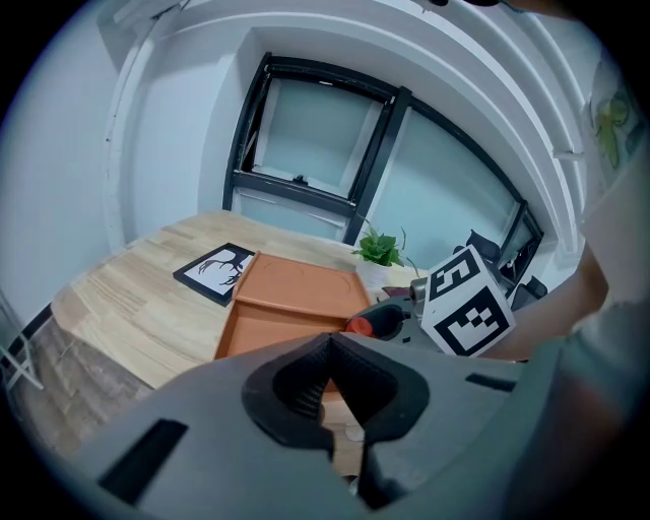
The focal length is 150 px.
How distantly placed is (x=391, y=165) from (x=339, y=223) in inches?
21.90

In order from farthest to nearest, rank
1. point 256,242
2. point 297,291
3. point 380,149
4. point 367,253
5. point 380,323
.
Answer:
point 380,149 > point 256,242 > point 367,253 > point 297,291 > point 380,323

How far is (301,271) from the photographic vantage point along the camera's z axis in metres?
0.324

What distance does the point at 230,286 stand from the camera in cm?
29.4

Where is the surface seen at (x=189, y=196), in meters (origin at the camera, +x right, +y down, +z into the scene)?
(-0.764, -0.352, 0.649)

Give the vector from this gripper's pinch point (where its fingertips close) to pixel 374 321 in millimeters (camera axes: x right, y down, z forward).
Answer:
(63, 40, 106)

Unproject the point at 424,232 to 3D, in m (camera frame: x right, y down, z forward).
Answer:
(0.801, -0.228, 1.135)

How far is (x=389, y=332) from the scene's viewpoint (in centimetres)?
20.7

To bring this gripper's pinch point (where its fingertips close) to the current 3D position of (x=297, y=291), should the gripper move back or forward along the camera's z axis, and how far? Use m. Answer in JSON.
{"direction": "forward", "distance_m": 0.157}

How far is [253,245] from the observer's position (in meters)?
0.494

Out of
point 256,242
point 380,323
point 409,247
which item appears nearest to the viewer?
point 380,323

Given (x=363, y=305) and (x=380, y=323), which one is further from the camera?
(x=363, y=305)

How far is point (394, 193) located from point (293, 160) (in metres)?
0.777

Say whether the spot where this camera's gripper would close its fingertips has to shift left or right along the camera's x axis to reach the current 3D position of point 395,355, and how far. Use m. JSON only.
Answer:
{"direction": "right", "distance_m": 0.026}

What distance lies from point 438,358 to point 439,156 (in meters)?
1.389

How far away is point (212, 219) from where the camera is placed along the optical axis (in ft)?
1.852

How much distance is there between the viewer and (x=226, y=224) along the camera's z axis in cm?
56.3

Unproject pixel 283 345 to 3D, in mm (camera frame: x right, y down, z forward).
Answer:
(-26, 51, 83)

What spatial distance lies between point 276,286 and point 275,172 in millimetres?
1099

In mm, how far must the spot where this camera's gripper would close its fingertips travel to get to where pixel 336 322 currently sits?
179

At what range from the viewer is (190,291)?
250mm

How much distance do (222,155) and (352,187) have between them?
893mm

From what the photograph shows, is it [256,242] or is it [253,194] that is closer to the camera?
[256,242]

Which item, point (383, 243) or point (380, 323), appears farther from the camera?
point (383, 243)

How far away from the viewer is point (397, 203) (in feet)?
3.415

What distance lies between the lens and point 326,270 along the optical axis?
0.357 metres

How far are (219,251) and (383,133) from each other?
1.063 m
